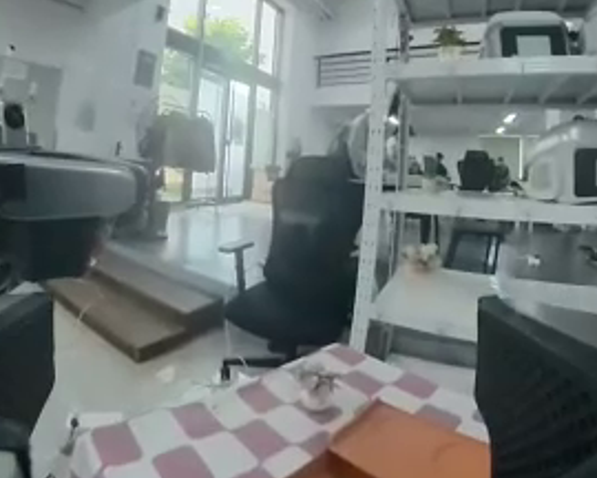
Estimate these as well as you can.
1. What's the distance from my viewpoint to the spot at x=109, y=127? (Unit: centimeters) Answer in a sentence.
From where the picture was taken, the spot at x=109, y=127 is about 332.4 centimeters away.
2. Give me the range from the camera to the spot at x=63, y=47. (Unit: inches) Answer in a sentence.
In this image, the depth of the spot at x=63, y=47 is roughly 103.0 inches.
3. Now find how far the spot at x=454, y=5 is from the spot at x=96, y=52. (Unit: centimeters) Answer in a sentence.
The spot at x=96, y=52 and the spot at x=454, y=5 sit about 363.8 centimeters from each other.
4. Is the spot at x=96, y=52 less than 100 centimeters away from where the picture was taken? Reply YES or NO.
NO.
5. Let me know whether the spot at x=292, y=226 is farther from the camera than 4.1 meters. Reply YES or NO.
NO.
